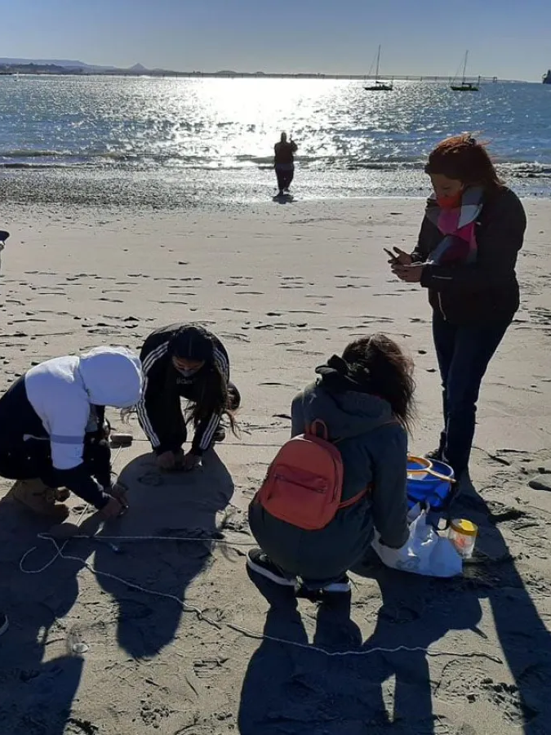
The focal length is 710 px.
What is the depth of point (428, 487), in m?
3.447
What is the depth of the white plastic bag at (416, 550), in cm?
308.4
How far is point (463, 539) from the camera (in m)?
3.201
